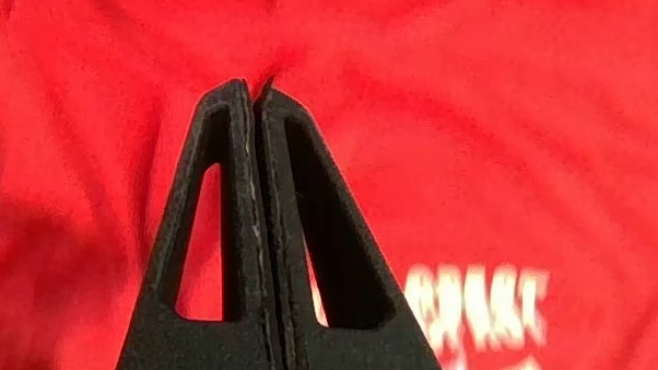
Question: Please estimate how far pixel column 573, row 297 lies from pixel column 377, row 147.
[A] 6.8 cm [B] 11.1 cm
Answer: B

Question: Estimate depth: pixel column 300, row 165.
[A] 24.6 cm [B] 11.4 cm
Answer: B

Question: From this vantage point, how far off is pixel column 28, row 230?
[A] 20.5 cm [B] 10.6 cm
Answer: A

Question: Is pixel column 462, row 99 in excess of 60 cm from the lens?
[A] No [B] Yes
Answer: A

